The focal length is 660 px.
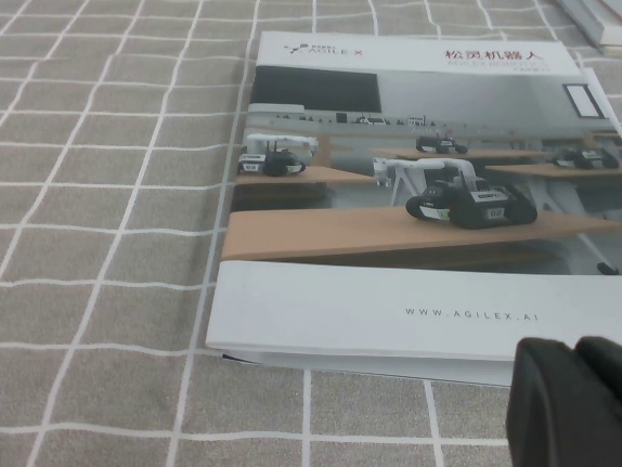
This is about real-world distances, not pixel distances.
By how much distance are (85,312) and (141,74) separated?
217 mm

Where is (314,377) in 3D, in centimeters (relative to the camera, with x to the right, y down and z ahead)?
(0.2, 5.7, 26.1)

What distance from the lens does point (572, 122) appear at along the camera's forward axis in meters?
0.36

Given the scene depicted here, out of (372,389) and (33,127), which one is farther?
(33,127)

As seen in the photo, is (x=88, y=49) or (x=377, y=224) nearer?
(x=377, y=224)

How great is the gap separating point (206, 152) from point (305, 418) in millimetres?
188

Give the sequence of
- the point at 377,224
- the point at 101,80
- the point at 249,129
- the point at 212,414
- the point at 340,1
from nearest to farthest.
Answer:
the point at 212,414, the point at 377,224, the point at 249,129, the point at 101,80, the point at 340,1

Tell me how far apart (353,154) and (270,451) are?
162 millimetres

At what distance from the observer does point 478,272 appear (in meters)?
0.27

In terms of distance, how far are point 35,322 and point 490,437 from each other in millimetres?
195

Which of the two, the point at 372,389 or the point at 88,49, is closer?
the point at 372,389

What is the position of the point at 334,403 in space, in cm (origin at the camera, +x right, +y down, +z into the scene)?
(0.9, 6.5, 25.1)

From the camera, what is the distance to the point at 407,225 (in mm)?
295

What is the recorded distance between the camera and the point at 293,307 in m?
0.26

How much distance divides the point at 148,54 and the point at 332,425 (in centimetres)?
32.8

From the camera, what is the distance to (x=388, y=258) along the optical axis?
0.28 meters

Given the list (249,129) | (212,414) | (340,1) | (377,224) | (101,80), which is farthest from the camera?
(340,1)

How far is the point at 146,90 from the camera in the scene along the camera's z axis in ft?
1.43

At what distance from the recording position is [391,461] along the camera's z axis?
0.23 m

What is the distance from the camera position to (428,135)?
35.3 centimetres

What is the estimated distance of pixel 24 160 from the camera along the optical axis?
38.1 centimetres

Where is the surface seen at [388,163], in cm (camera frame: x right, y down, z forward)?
(3.9, -3.6, 33.3)

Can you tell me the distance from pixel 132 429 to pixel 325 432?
0.235 feet
